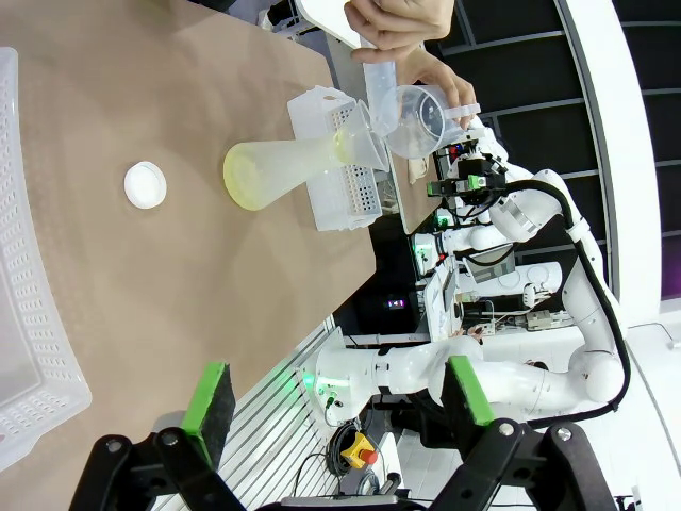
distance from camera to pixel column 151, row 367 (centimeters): 37.6
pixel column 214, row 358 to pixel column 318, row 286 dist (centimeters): 30.5
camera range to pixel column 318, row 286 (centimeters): 73.4
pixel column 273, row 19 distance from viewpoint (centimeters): 217.2
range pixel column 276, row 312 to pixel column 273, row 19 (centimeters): 232.4
